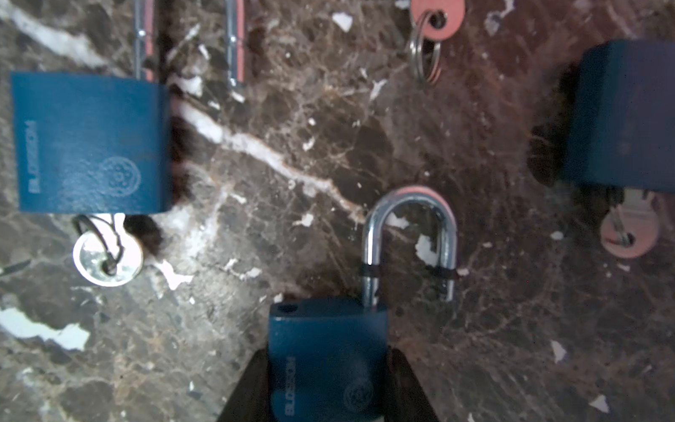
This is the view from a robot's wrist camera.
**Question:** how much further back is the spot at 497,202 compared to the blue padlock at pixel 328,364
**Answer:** 2.1 cm

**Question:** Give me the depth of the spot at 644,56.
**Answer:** 8.3 cm

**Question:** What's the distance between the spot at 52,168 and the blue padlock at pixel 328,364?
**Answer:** 8.8 cm

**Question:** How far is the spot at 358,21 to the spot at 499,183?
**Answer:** 6.9 cm

